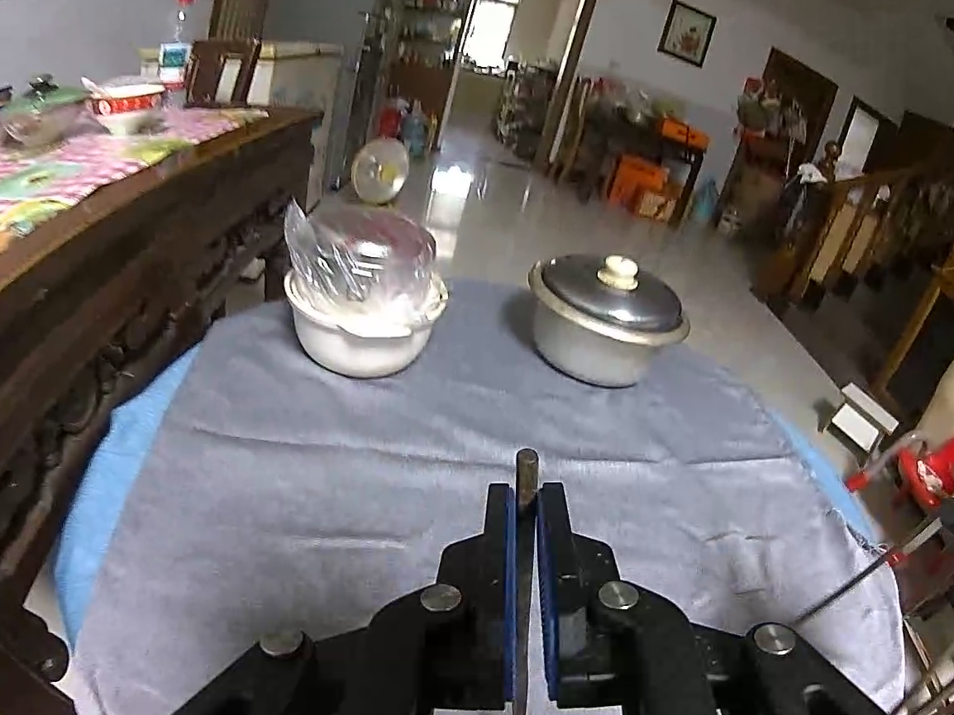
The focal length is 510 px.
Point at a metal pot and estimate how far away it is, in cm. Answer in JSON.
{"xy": [607, 316], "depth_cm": 58.5}
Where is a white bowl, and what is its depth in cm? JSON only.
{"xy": [341, 350], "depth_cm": 49.8}
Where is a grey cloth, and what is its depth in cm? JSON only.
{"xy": [294, 495], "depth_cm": 38.9}
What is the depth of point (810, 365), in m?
2.501
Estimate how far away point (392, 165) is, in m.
2.425
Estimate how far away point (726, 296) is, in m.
3.002
